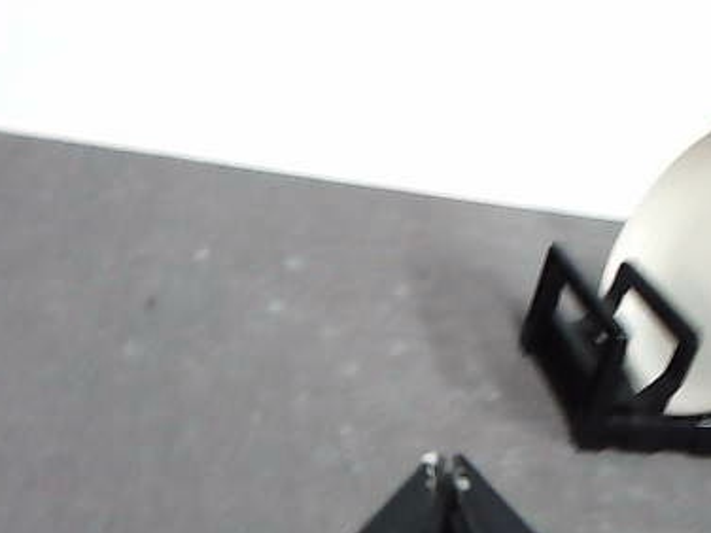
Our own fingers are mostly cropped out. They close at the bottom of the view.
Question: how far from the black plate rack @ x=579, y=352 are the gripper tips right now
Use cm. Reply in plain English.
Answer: Straight-line range from the fingertips to the black plate rack: 41.4 cm.

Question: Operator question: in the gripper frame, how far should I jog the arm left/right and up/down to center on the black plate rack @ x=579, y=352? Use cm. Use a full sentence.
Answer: The alignment correction needed for the black plate rack @ x=579, y=352 in the tool frame is 8.2 cm to the right and 13.8 cm down.

